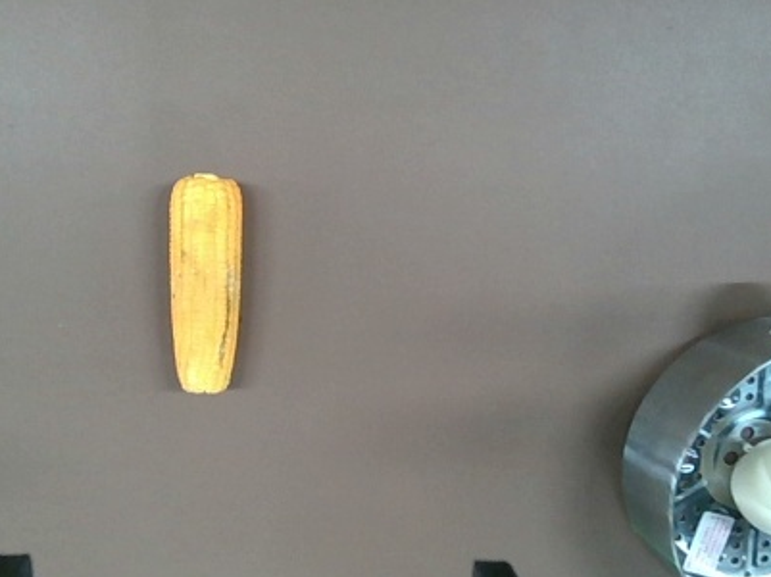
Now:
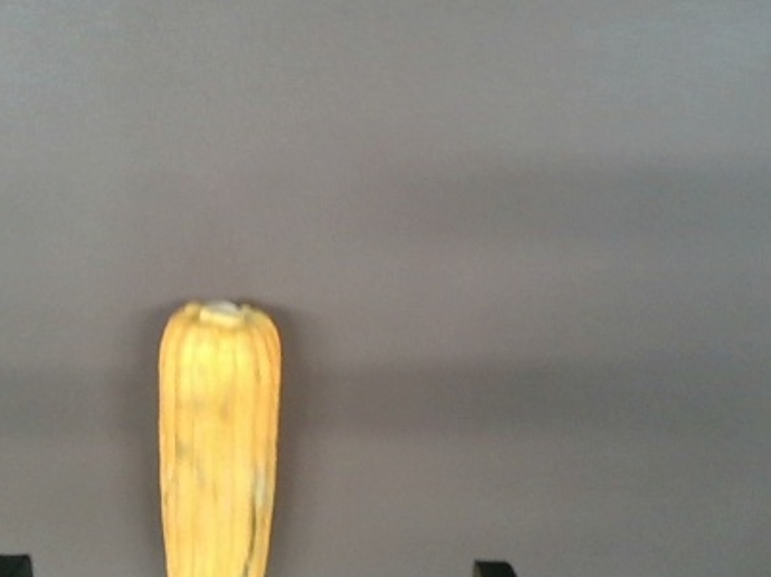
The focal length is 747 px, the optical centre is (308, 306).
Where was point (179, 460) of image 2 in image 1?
[183, 263]
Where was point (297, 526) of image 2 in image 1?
[256, 329]
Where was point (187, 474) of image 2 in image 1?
[187, 271]
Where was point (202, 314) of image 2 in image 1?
[196, 175]
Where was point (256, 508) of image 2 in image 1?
[229, 296]
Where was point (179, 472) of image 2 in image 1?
[183, 270]
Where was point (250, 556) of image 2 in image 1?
[227, 327]
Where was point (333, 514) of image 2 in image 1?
[279, 319]
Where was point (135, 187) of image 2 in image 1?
[154, 109]
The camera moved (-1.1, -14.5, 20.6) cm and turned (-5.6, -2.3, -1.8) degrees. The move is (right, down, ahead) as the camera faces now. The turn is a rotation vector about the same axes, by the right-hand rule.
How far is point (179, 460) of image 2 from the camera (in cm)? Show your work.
In image 1: (183, 263)
Lens distortion: small
Without the rotation = (183, 263) rotated by (5.6, 2.3, 1.8) degrees = (215, 186)
Shift in y = 186 - 460 = -274 px
Pixels from centre = 186 - 306 = -120 px
Depth = (focal length * move down - pixels from centre * move ahead) / shift = (747 * (-14.5) - (-120) * 20.6) / (-274) = (-10831.5 - (-2472)) / (-274) = -8359.5 / (-274) = 30.5 cm
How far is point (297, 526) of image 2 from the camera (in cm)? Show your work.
In image 1: (256, 329)
Lens distortion: small
Without the rotation = (256, 329) rotated by (5.6, 2.3, 1.8) degrees = (286, 255)
Shift in y = 255 - 526 = -271 px
Pixels from centre = 255 - 306 = -51 px
Depth = (focal length * move down - pixels from centre * move ahead) / shift = (747 * (-14.5) - (-51) * 20.6) / (-271) = (-10831.5 - (-1050.6)) / (-271) = -9780.9 / (-271) = 36.1 cm
